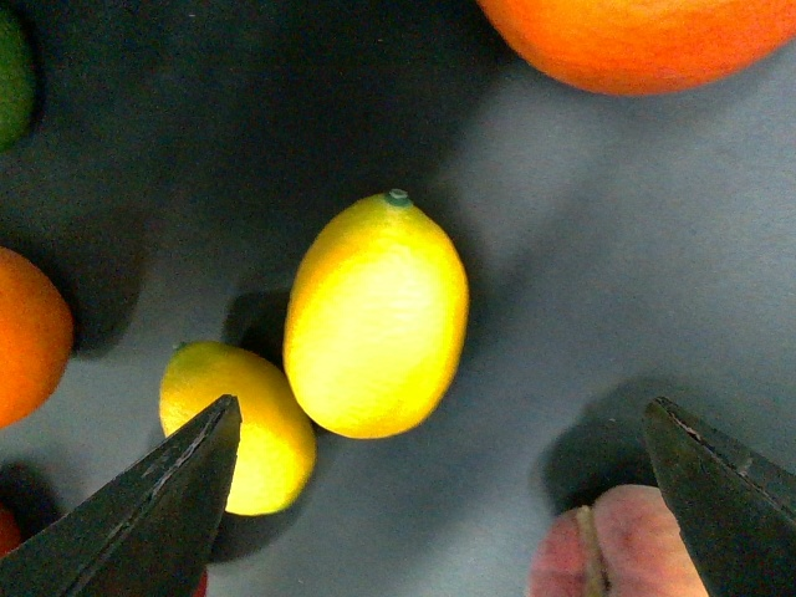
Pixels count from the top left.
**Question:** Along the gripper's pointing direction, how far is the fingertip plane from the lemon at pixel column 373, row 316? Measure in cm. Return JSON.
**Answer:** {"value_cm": 5.1}

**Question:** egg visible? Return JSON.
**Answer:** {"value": false}

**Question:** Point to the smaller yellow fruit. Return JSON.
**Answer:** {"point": [273, 450]}

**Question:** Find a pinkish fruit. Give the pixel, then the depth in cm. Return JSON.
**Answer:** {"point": [611, 547], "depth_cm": 16.5}

